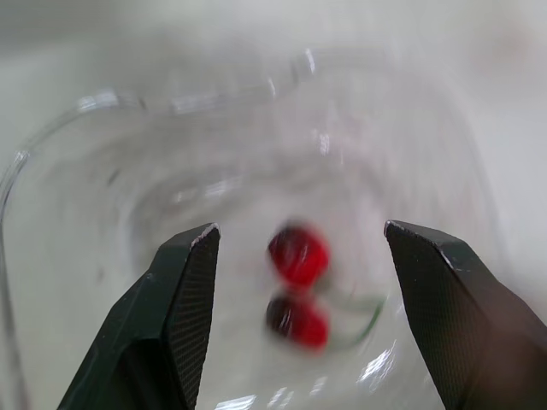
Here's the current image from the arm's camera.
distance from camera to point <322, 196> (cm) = 18.4
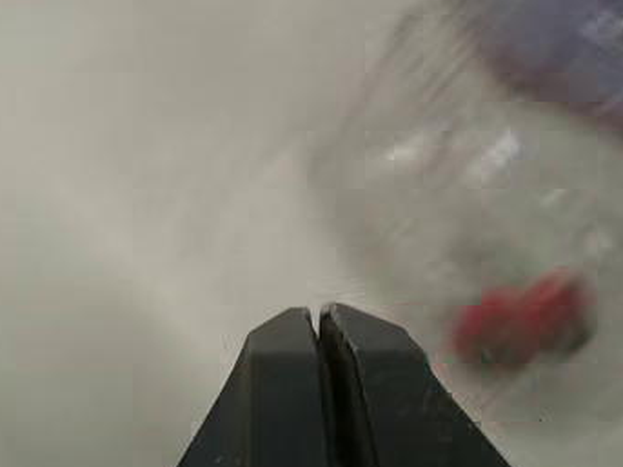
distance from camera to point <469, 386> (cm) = 26.4
